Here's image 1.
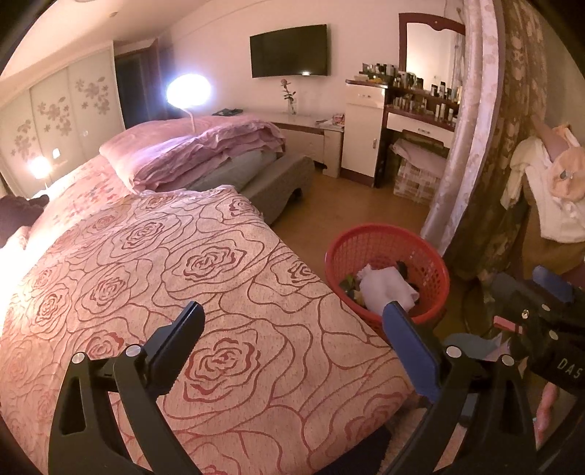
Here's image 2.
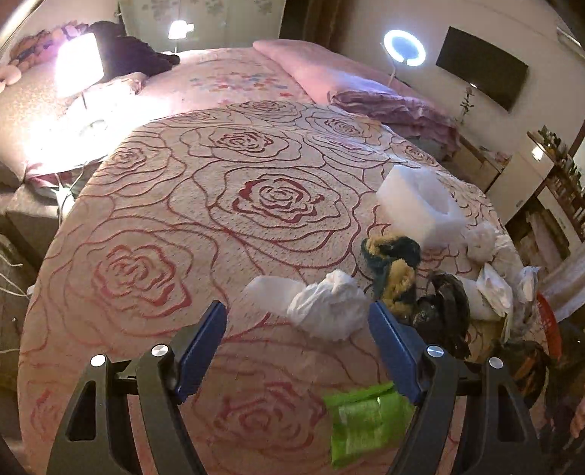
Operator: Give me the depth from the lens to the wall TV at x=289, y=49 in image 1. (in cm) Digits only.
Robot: 156.0
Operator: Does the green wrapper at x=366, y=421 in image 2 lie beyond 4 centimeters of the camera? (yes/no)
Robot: Yes.
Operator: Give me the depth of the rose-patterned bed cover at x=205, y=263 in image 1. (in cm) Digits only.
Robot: 27.1
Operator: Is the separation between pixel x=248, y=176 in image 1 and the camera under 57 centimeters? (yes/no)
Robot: No.
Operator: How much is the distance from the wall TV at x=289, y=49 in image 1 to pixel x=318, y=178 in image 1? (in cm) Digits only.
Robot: 136.2
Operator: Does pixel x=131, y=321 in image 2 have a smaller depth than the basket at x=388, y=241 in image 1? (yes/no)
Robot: Yes.
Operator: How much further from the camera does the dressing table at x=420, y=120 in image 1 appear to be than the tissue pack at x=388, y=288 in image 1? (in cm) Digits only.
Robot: 77.9
